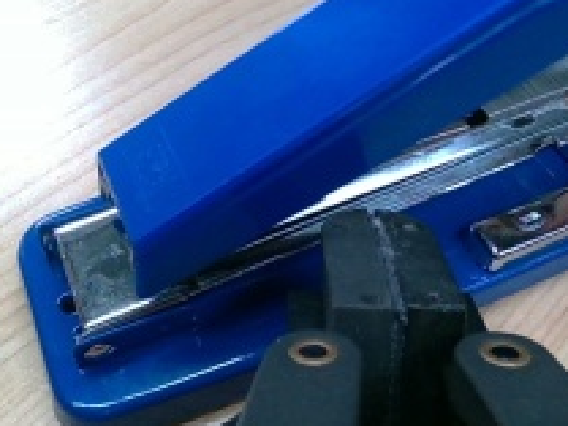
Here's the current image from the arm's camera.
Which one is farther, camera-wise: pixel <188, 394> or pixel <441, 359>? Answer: pixel <188, 394>
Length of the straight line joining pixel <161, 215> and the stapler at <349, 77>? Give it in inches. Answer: 1.4
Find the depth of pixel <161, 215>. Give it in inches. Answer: 3.6
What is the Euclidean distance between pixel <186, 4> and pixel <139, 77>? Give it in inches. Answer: 1.5
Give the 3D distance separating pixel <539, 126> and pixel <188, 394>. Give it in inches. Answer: 3.5
